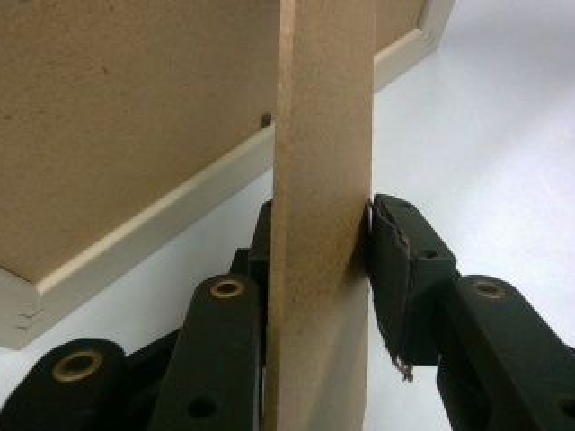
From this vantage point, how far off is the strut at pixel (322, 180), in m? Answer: Its depth is about 0.078 meters.
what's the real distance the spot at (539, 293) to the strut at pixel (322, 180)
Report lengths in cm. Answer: Roughly 13.3 centimeters.
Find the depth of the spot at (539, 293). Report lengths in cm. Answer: 15.9 centimeters, roughly.
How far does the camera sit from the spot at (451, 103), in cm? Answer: About 20.6 centimeters from the camera.
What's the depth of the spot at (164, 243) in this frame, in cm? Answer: It's about 17.0 centimeters away.
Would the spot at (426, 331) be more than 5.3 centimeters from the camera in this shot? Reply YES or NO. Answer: YES
